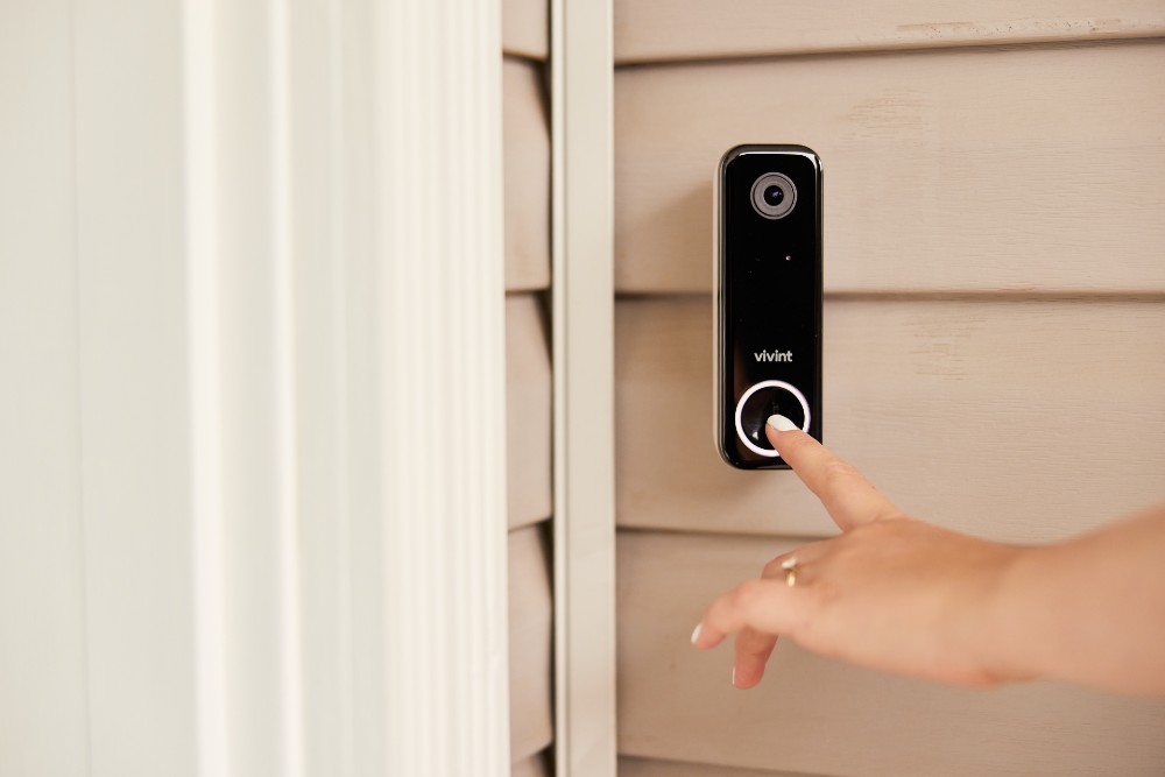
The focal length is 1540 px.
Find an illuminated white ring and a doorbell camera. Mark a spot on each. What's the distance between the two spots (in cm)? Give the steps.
Illuminated white ring: at (755, 390), depth ~ 62.0 cm
Doorbell camera: at (765, 297), depth ~ 61.8 cm
Offset in the image plane ~ 3.8 cm
Depth offset = 62.0 - 61.8 = 0.2 cm
Straight-line distance = sqrt(offset in the image plane**2 + depth offset**2) = sqrt(3.8**2 + 0.2**2) = 3.8 cm
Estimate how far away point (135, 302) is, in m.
0.51
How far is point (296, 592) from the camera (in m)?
0.53
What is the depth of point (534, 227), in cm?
65.0
